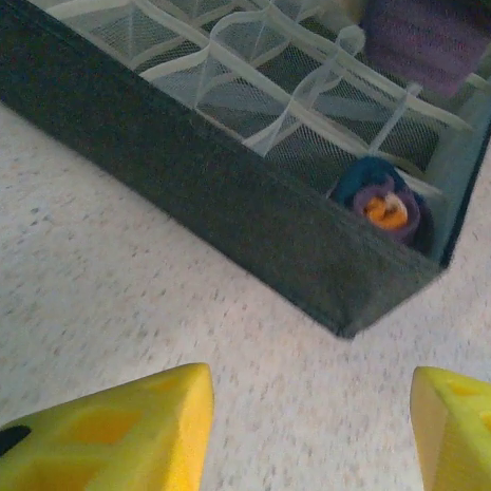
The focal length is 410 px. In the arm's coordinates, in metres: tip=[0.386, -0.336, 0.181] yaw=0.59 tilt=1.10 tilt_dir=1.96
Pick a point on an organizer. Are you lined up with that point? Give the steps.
Organizer: at (203, 143)
Where the gripper would land if lowered straight down: (201, 455)
Offset right in the image ≈ -0.034 m
Offset up in the image ≈ 0.131 m
Image right, in the arm's axes = (cos(yaw), sin(yaw)) = (cos(0.59), sin(0.59)) = (0.831, 0.556)
Image up, in the arm's axes = (-sin(yaw), cos(yaw)) = (-0.556, 0.831)
Move = offset right × image right + offset up × image up = -0.034 × (0.831, 0.556) + 0.131 × (-0.556, 0.831) = (-0.101, 0.090) m
Goal = tip + move = (0.386, -0.336) + (-0.101, 0.090) = (0.285, -0.246) m
Distance to move = √((-0.101)² + 0.090²) = 0.135 m
Lined up (within 0.02 m)? 0.135 ≥ 0.02, so no
